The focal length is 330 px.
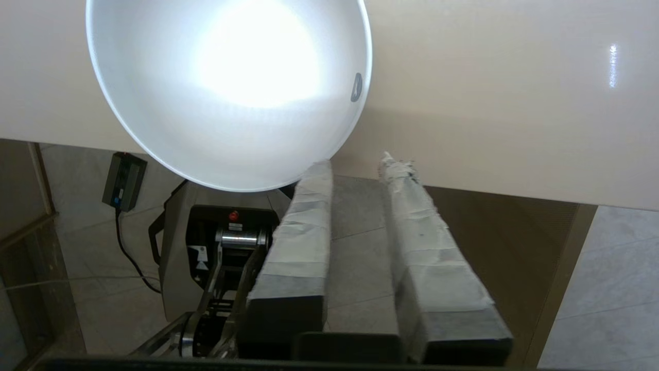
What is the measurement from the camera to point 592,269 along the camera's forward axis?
1369 millimetres

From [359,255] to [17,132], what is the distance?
1.243 meters

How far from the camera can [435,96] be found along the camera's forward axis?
19.5 cm

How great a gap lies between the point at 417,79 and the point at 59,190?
1571 mm

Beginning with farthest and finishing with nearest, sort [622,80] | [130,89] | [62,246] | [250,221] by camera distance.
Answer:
[62,246]
[250,221]
[622,80]
[130,89]

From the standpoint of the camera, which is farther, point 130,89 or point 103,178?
point 103,178

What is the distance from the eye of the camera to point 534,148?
207 millimetres

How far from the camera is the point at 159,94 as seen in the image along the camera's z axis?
163 mm

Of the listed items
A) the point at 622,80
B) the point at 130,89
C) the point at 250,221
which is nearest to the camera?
the point at 130,89

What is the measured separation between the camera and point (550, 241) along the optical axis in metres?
0.289

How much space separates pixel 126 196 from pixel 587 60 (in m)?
1.460

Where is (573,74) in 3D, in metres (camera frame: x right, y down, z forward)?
(0.138, -0.065, 0.189)

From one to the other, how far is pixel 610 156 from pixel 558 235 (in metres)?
0.095

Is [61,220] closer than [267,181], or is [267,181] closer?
[267,181]

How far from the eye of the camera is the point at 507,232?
360 millimetres

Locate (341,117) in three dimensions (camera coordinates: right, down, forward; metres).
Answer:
(0.005, -0.032, 0.154)

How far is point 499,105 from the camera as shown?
0.645 ft

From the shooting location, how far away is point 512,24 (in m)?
0.179

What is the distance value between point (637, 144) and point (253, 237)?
115.2cm

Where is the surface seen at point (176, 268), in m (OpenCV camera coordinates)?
(-0.556, 0.289, 1.197)

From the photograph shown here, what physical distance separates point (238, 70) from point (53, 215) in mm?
1594

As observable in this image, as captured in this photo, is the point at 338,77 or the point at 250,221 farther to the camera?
the point at 250,221

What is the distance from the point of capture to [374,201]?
1.248 metres
